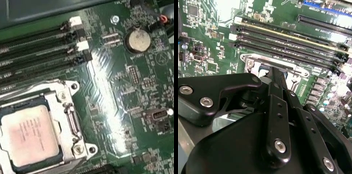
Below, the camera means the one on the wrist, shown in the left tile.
Query: By how much does the camera's distance to the green motherboard at x=139, y=132 exceed its distance to the cpu at x=30, y=132 (cm)? Answer in JSON.
Result: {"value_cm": 3.5}
Query: Which is nearer to the camera, would you say: the spot at pixel x=42, y=143 or the spot at pixel x=139, y=9? Answer in JSON.
Result: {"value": "spot at pixel x=42, y=143"}
Query: From the camera, how far is the spot at pixel x=124, y=19 (cm)? Answer in JSON.
Result: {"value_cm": 24.1}
Query: What's the range from the camera to the spot at pixel x=39, y=76 (cm)? Answer in JSON.
Result: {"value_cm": 21.4}
Query: Tell me how far into the scene the spot at pixel x=36, y=161 sits, measured from the camera. (in cm) Answer in JSON.
Result: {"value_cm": 20.2}
Query: The cpu at x=30, y=132 from the green motherboard at x=139, y=132, distance (cm)? Answer in JSON.
Result: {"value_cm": 9.7}
